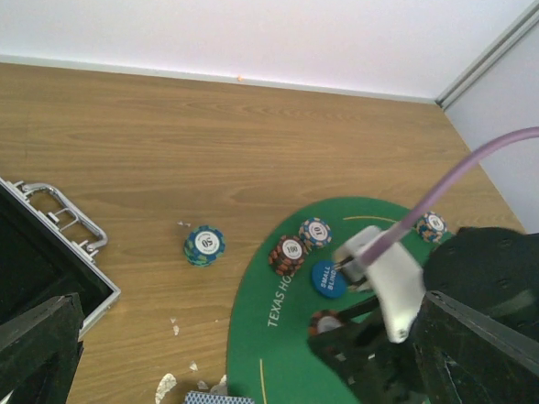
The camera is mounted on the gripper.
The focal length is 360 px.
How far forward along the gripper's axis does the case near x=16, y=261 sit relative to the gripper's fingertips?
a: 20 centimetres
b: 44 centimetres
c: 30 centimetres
a
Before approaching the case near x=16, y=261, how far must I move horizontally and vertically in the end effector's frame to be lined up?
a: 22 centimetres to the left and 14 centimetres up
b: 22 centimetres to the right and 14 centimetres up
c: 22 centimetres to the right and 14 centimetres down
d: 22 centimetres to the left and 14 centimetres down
d
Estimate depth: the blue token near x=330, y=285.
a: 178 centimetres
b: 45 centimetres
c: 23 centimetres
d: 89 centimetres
b
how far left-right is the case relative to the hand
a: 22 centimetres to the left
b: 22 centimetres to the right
a
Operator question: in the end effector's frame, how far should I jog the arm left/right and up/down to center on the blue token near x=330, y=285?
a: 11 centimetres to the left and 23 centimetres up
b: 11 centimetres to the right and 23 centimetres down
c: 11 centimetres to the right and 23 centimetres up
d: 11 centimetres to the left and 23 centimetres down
b
